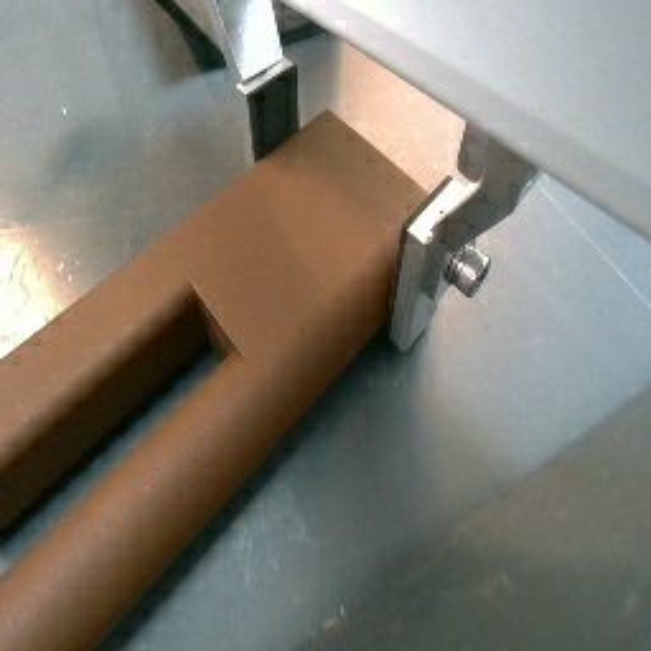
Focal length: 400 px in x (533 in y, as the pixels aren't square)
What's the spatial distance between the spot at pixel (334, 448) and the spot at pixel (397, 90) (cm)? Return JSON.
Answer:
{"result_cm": 15.1}
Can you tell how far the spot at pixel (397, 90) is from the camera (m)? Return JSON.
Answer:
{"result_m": 0.207}
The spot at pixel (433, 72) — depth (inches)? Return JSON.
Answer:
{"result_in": 2.9}
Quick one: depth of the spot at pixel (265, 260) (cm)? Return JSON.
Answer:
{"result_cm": 12.9}
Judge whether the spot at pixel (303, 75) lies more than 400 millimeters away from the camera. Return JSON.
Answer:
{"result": false}
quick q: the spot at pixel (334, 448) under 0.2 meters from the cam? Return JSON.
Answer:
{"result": true}
